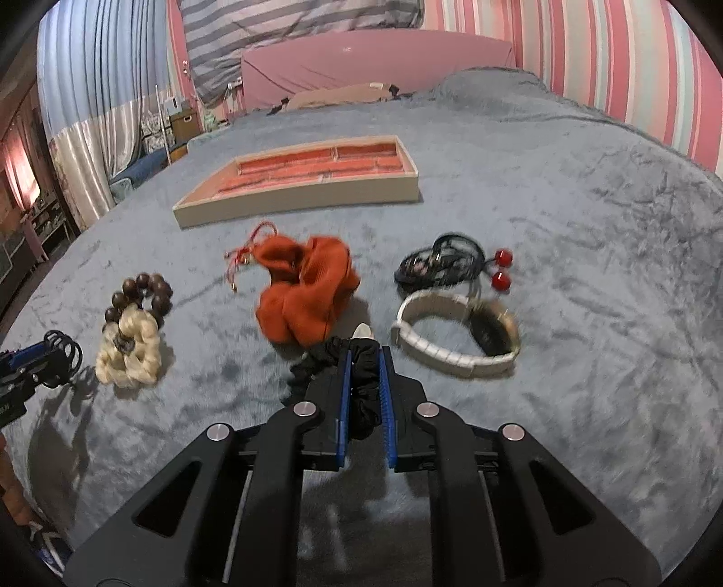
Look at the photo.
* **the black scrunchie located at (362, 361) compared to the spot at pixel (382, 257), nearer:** black scrunchie located at (362, 361)
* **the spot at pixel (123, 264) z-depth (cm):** 29.3
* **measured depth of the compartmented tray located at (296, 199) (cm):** 31.4
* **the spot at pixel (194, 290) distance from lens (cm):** 22.9
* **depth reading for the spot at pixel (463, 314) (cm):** 18.3
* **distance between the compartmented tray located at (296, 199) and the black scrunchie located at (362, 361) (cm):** 25.3
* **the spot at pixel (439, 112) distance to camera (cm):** 94.1
